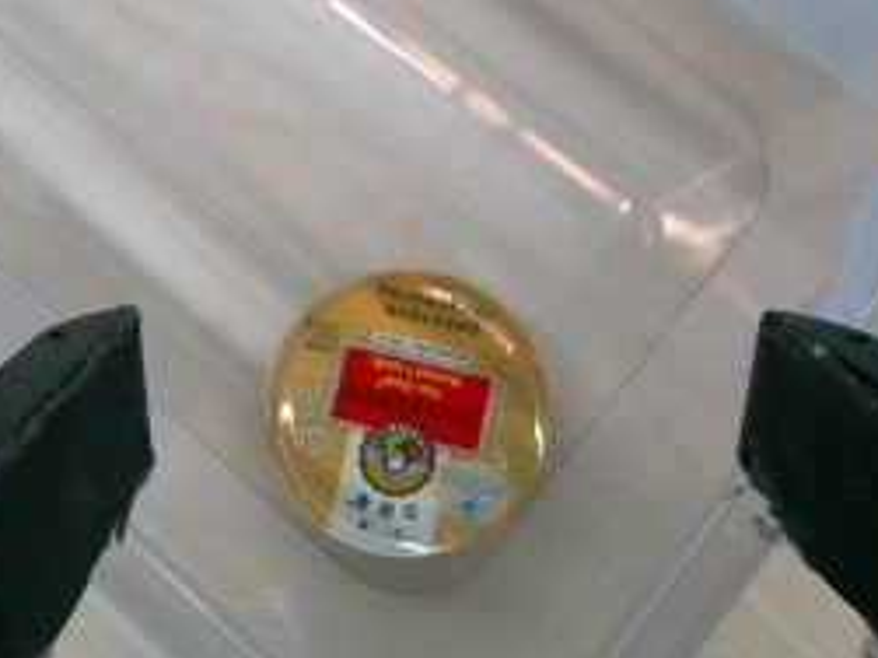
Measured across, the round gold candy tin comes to 66 millimetres.
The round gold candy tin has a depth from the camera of 182 millimetres.
